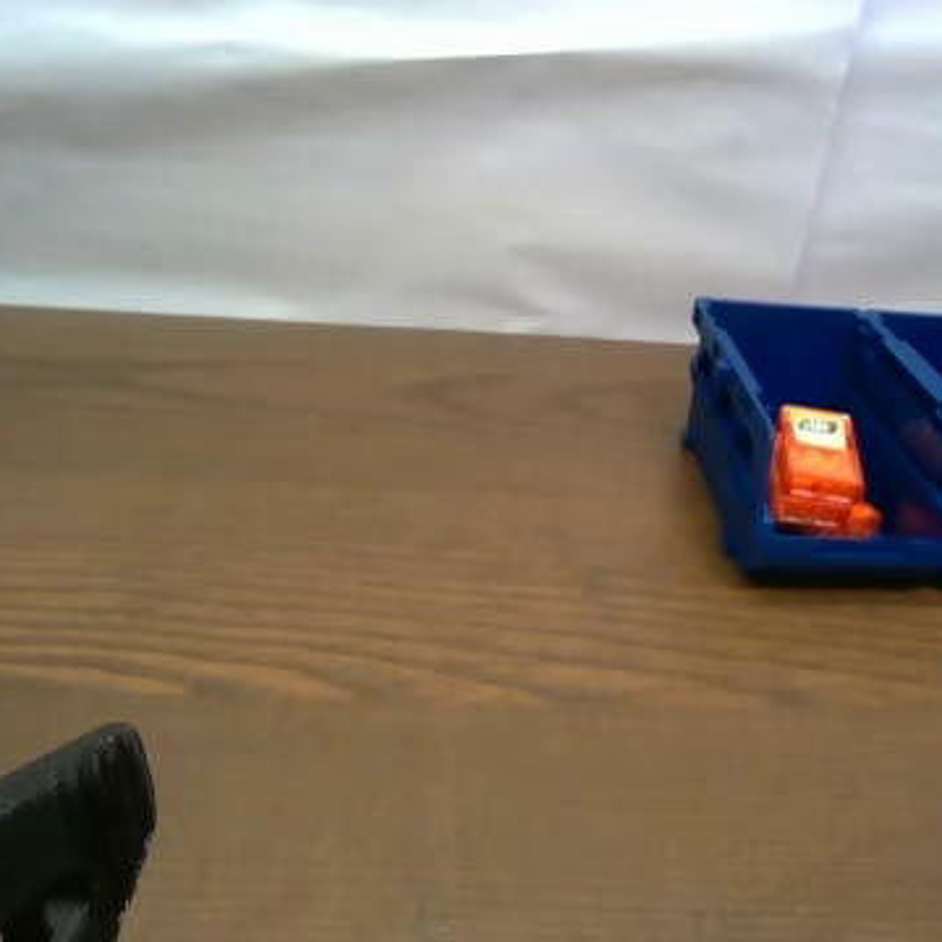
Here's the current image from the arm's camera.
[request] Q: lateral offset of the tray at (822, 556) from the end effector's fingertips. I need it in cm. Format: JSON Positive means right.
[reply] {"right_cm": 10.7}
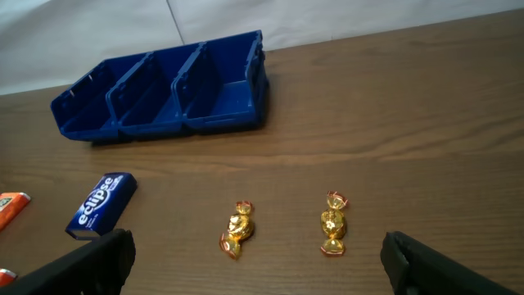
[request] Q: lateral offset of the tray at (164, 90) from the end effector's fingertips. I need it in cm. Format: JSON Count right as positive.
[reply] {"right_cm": -18.0}
